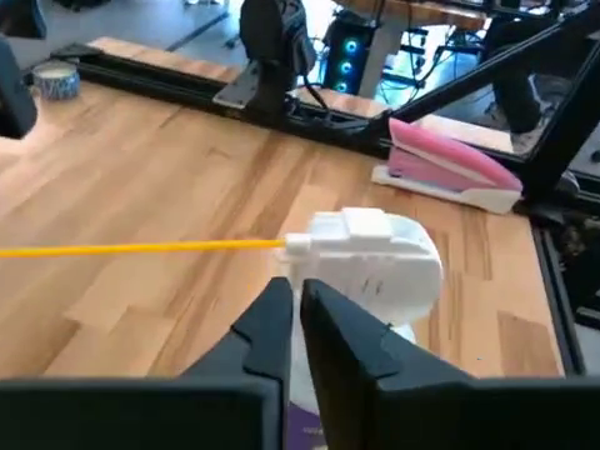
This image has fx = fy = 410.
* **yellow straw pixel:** column 130, row 249
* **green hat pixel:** can't see any green hat
